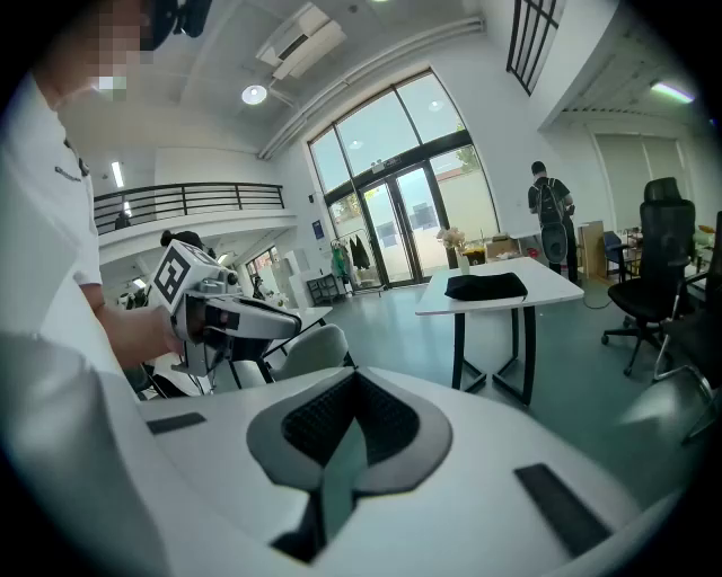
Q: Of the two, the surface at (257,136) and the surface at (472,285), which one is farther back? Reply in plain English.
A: The surface at (257,136), I'd say.
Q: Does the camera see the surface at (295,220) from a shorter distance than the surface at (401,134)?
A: no
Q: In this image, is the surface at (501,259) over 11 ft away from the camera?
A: no
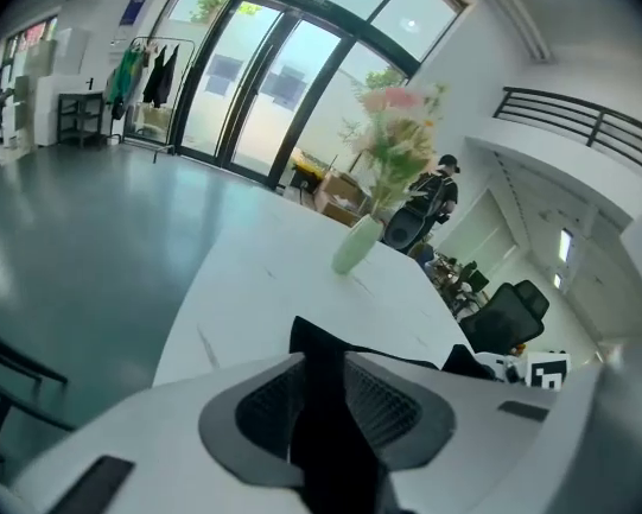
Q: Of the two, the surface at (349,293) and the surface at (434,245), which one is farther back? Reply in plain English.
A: The surface at (434,245), I'd say.
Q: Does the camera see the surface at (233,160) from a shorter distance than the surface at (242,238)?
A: no
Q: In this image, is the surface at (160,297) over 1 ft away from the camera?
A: yes
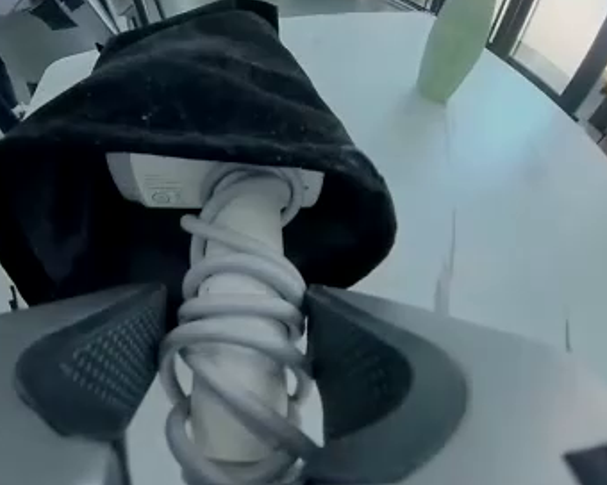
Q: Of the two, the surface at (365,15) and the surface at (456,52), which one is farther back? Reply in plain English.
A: The surface at (365,15), I'd say.
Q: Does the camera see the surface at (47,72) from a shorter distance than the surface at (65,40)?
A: yes
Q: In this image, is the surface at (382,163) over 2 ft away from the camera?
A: no
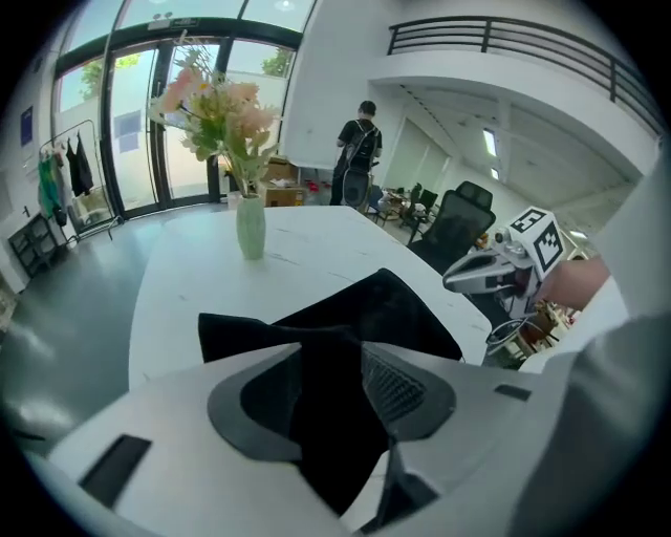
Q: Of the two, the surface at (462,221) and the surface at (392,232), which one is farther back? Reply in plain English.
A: The surface at (392,232), I'd say.
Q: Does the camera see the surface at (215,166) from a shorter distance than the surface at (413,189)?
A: yes
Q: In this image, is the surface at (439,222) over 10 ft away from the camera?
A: no
